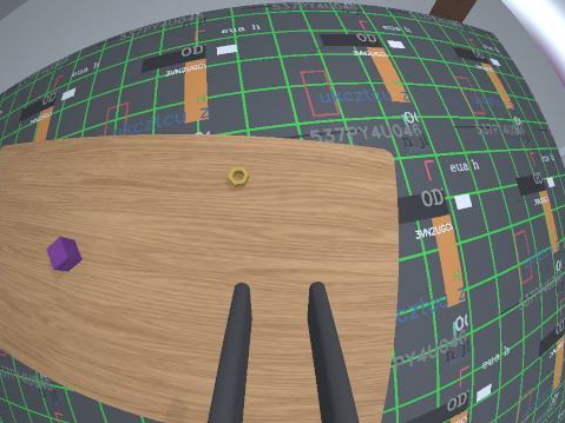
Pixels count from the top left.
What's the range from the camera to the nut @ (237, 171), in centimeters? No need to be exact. 28
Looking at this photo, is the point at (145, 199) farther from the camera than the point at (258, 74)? No.
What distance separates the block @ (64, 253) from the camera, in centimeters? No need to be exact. 23
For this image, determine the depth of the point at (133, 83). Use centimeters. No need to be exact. 32
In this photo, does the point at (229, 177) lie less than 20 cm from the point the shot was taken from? No.
